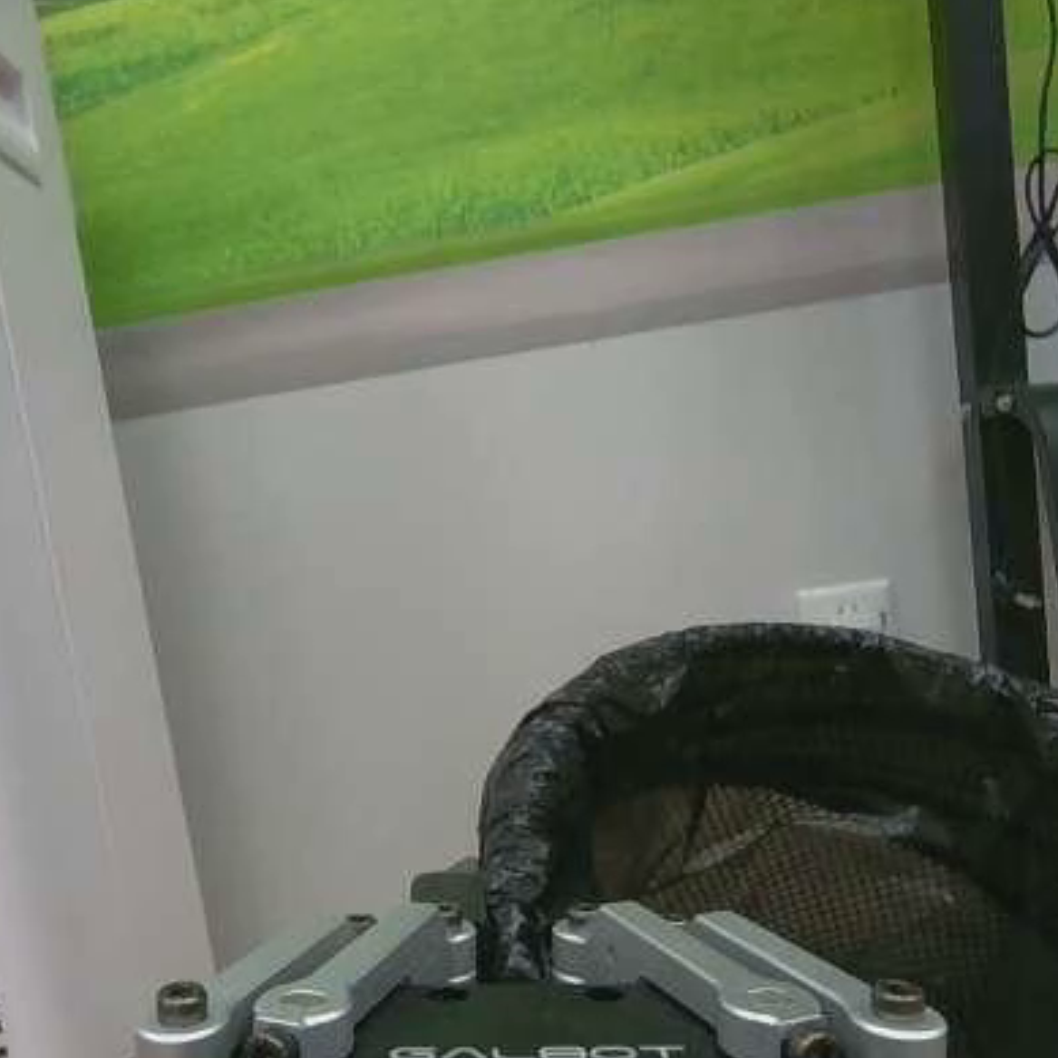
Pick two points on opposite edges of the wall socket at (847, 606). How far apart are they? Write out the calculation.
Real size ≈ 9.2 cm
Opposite edges: (798, 606), (893, 606)
Size in the image = 893 − 798 = 95 px
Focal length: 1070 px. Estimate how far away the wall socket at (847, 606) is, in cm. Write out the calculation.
Distance = focal length × real size ÷ size in the image = 1070 × 9.2 ÷ 95 = 103.6 cm
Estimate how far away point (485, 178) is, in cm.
95.3
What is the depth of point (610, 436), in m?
0.98
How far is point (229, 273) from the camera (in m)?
0.98
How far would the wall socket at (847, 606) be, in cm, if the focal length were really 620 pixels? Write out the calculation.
Distance = focal length × real size ÷ size in the image = 620 × 9.2 ÷ 95 = 60.0 cm
